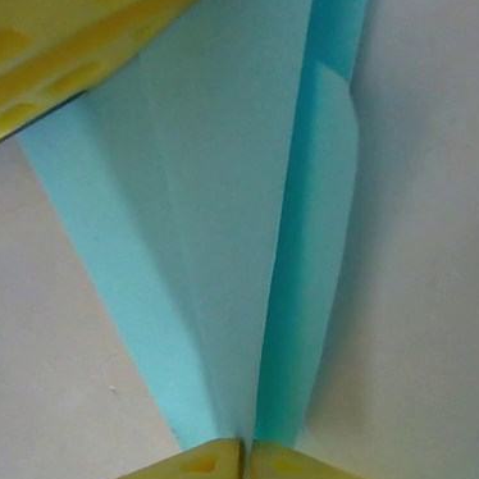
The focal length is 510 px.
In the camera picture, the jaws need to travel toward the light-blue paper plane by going up.
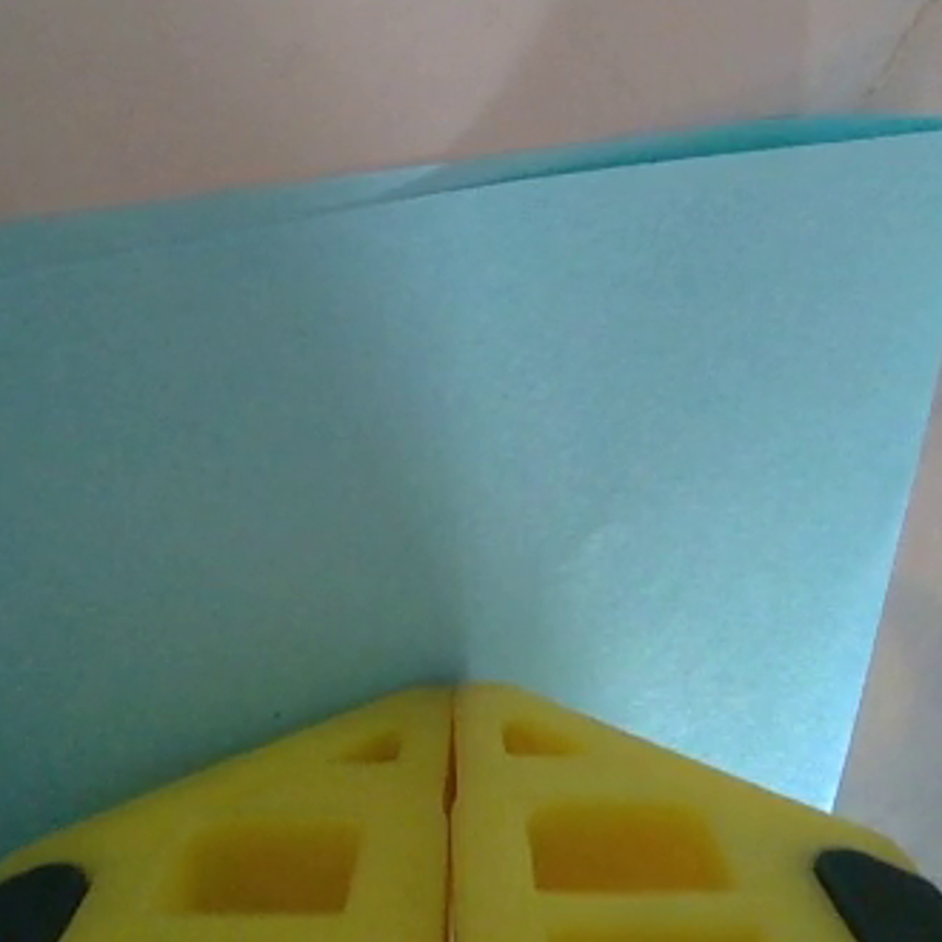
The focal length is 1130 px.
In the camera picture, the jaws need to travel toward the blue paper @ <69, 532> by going up.
